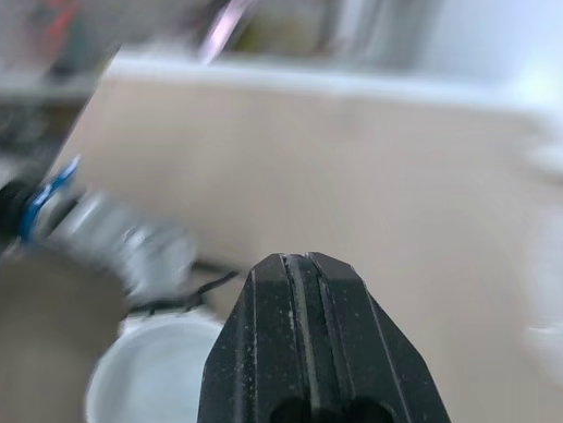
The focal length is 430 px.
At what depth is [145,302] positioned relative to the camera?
0.265 meters

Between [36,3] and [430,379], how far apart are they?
44.52 inches

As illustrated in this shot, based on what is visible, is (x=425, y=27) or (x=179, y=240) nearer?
(x=179, y=240)

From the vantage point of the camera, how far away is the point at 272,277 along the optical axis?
7.7 centimetres

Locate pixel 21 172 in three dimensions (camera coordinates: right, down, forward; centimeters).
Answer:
(-20.6, -3.1, 32.6)

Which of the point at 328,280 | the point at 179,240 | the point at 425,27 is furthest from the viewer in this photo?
the point at 425,27

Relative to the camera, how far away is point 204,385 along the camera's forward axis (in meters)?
0.062

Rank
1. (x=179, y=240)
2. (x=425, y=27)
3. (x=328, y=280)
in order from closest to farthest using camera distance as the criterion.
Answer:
(x=328, y=280) < (x=179, y=240) < (x=425, y=27)

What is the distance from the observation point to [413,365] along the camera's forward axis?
0.209 ft

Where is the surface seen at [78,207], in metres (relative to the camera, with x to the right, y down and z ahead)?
(-0.145, -0.003, 0.296)

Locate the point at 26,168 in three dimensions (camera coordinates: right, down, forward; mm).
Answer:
(-207, -35, 334)

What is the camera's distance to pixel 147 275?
0.881ft

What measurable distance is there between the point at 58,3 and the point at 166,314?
37.11 inches

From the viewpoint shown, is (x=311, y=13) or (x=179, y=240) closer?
(x=179, y=240)

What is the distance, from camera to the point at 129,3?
0.940 m

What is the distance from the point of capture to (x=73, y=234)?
0.286m

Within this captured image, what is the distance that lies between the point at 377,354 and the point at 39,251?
35.1cm

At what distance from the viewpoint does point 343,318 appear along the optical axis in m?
0.067

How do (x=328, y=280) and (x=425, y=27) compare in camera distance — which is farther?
(x=425, y=27)

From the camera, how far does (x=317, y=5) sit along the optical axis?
3.056ft

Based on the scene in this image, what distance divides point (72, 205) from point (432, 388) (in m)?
0.293

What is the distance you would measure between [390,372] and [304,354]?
1.2 cm
